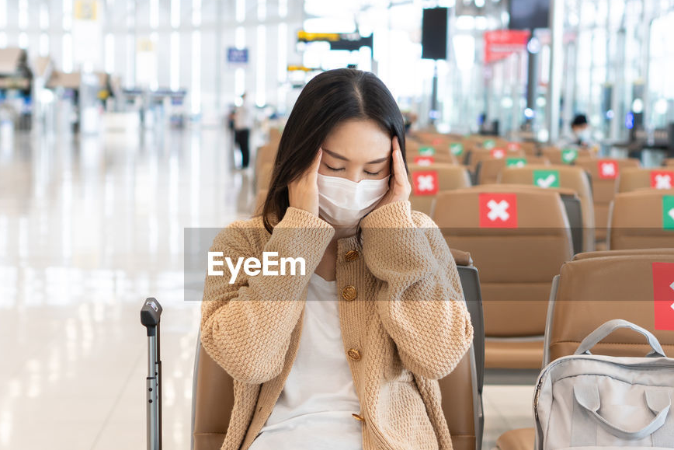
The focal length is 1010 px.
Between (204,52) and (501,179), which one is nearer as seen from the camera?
(501,179)

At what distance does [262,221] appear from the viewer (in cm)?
202

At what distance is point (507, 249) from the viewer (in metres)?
3.59

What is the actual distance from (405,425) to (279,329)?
29 centimetres

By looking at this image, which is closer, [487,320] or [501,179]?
[487,320]

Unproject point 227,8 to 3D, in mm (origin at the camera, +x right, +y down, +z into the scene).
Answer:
(-5428, -10651, 50395)

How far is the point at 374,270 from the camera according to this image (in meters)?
1.87

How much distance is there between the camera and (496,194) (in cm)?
361

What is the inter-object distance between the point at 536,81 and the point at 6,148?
14.0m

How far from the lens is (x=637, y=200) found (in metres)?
3.83

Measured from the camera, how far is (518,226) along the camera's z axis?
11.8ft

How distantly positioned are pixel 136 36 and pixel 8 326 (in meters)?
47.2

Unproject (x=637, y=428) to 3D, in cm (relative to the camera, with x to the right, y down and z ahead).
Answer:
(52, 35, 174)

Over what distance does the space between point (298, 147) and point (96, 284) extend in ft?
17.0

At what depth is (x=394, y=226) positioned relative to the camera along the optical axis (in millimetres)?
1892

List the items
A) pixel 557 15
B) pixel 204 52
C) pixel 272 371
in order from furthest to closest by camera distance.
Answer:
1. pixel 204 52
2. pixel 557 15
3. pixel 272 371

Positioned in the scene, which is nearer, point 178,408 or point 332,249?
point 332,249

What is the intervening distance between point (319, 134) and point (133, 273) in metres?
5.52

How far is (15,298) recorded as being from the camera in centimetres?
628

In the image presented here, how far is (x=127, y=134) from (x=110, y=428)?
38841 millimetres

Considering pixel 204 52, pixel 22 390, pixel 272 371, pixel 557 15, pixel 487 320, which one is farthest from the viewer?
pixel 204 52

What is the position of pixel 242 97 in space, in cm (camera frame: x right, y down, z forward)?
(-194, -261, 2087)

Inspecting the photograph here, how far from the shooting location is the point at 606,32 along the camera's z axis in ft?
59.9
